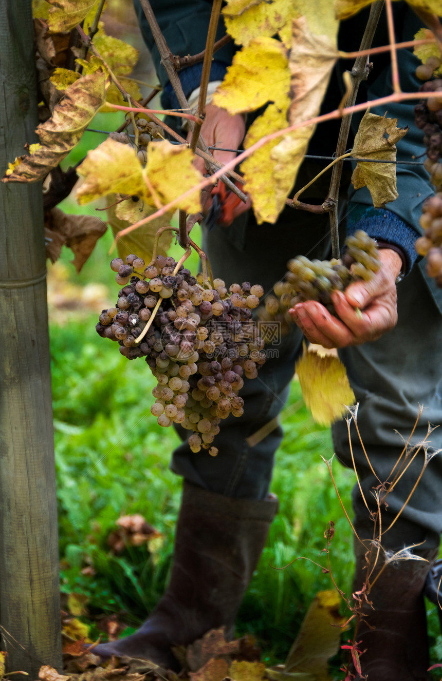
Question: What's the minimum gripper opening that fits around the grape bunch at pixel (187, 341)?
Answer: About 133 millimeters.

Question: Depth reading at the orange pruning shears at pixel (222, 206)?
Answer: About 946 millimeters.

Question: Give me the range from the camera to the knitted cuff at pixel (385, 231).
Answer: About 870 millimeters.

